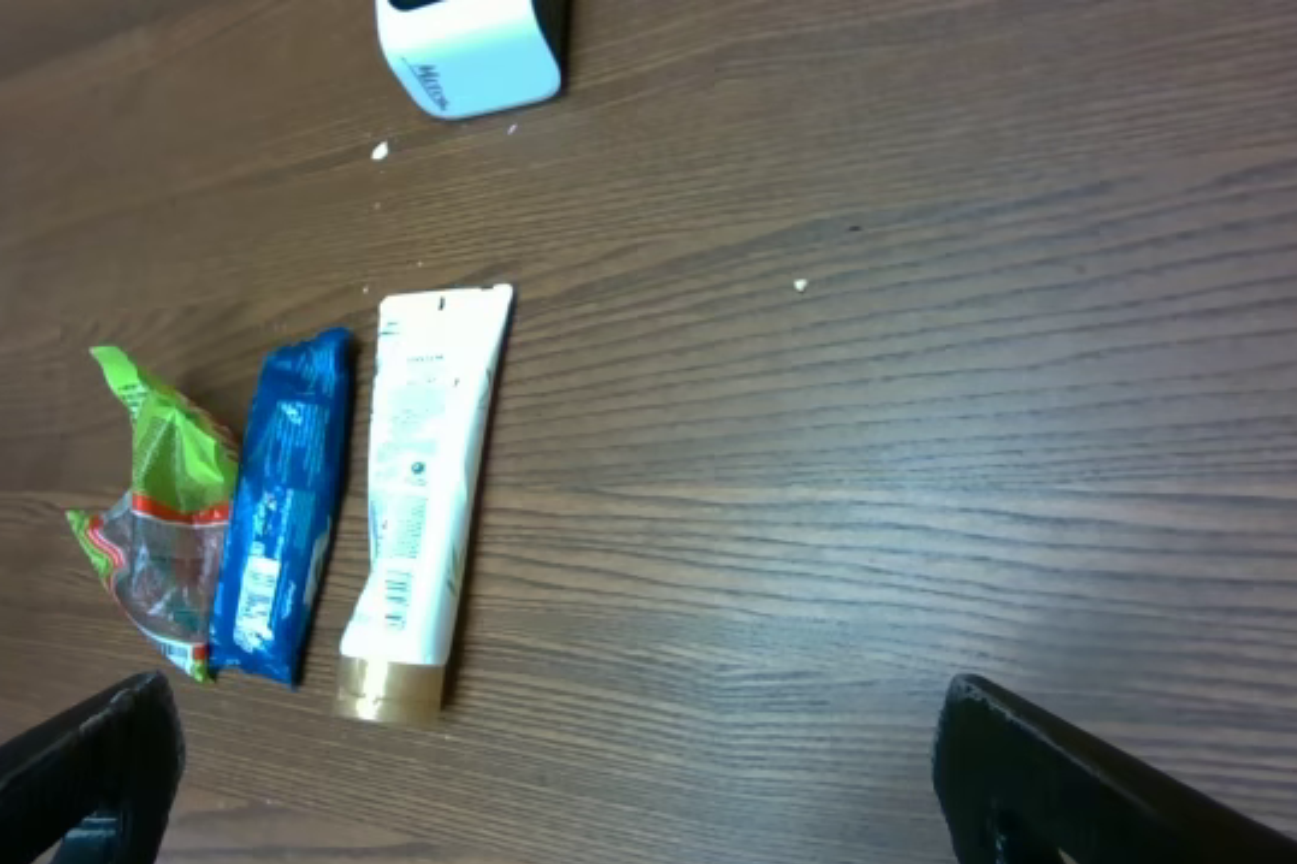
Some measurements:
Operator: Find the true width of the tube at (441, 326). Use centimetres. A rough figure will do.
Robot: approximately 5 centimetres
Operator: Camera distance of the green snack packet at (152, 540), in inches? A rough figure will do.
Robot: approximately 16 inches
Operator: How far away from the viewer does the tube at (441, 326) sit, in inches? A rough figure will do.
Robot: approximately 16 inches
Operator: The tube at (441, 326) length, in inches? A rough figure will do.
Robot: approximately 8 inches
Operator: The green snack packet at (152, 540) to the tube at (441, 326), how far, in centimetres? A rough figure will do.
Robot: approximately 18 centimetres
